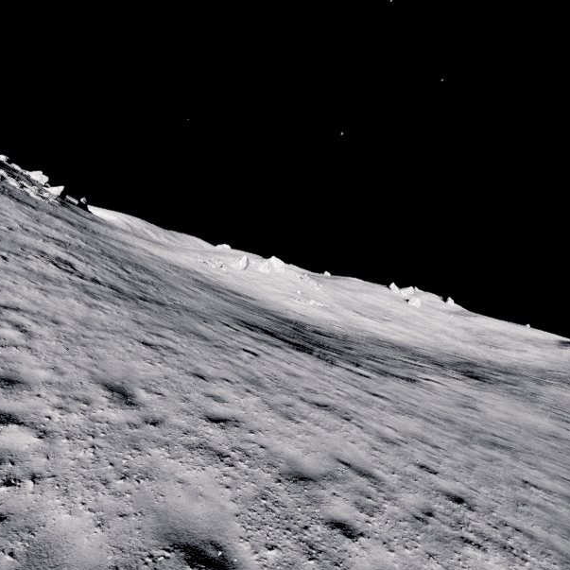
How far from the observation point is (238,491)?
16.4ft

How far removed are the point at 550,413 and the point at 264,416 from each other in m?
23.6

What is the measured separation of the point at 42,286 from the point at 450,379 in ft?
83.7

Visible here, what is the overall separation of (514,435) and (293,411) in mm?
11852

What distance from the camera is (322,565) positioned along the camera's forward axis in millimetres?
4188

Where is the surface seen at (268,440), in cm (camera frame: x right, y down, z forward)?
(-36, 349, 677)

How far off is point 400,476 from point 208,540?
499 cm

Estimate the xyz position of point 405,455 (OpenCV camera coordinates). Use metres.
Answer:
(3.34, 4.70, 8.28)

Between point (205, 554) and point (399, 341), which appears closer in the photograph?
point (205, 554)

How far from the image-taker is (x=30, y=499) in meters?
3.78

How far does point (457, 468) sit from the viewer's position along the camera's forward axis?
851 centimetres

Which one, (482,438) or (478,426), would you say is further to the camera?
(478,426)

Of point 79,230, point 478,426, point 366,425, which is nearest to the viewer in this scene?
point 366,425

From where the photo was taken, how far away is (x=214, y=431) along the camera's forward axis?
21.0 feet

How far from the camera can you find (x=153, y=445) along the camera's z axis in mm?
5392

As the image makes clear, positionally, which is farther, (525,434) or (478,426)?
(525,434)

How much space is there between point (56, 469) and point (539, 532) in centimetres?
968

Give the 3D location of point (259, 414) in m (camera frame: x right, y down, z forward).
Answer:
(-0.65, 3.35, 7.78)

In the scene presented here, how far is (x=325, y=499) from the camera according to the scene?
5506 mm

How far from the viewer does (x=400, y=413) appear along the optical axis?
11.6 m

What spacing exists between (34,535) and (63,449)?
4.67 feet

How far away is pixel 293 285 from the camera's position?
50237 millimetres

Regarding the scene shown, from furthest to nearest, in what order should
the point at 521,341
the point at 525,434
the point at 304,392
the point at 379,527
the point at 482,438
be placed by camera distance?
the point at 521,341 > the point at 525,434 > the point at 482,438 > the point at 304,392 > the point at 379,527
